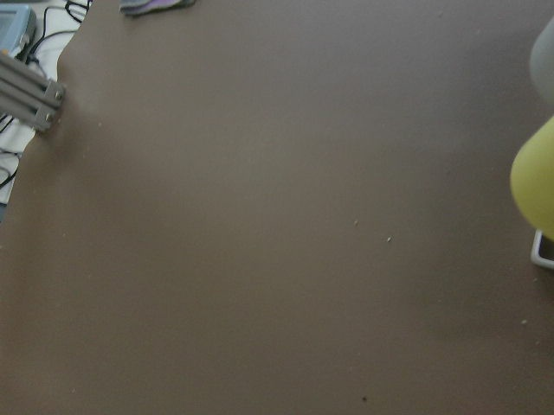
depth to the point at (57, 187) (cm) = 46.6
shallower of the point at (178, 314) and the point at (479, 140) = point at (479, 140)
the point at (166, 267) vs the point at (375, 210) closest = point at (375, 210)
camera-to-point at (248, 266) distance (cm) = 34.5
distance from the point at (178, 314) to the point at (248, 266) (cm) = 8.4
